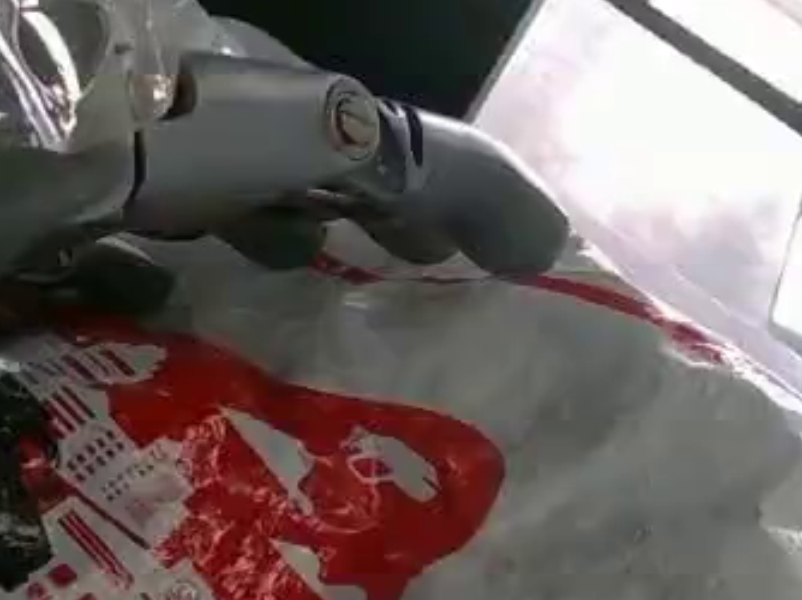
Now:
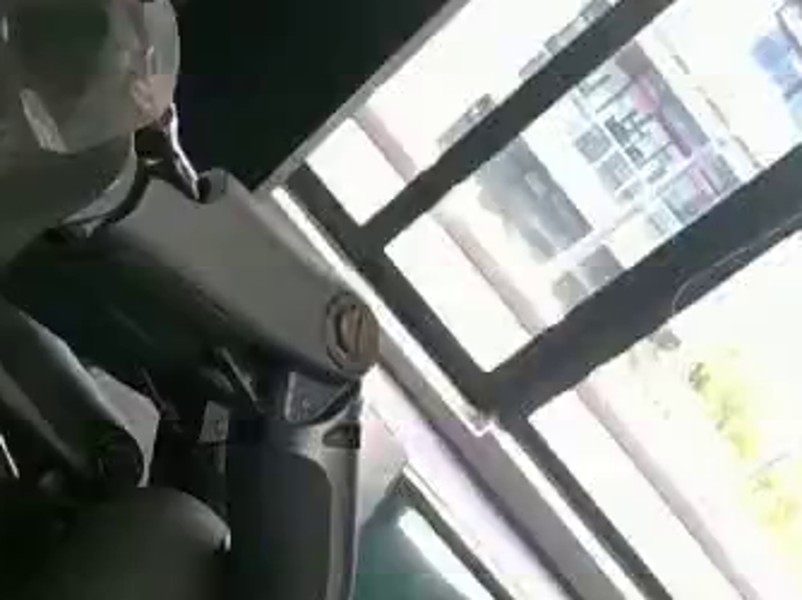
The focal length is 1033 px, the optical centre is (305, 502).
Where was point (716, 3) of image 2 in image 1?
out of view
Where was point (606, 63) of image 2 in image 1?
out of view
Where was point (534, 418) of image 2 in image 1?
out of view
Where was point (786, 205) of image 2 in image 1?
out of view
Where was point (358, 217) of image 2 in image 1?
out of view
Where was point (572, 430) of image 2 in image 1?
out of view
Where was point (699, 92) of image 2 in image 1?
out of view
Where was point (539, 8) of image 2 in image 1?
out of view
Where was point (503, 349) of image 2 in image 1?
out of view
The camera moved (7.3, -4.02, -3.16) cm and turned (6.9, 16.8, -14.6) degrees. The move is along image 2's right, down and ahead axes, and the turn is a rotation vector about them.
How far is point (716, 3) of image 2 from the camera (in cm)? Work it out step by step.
Match in image 1: out of view, so can't triangulate
Estimated depth ≈ 214.6 cm
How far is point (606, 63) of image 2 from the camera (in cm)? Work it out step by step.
Match in image 1: out of view, so can't triangulate
Estimated depth ≈ 224.4 cm
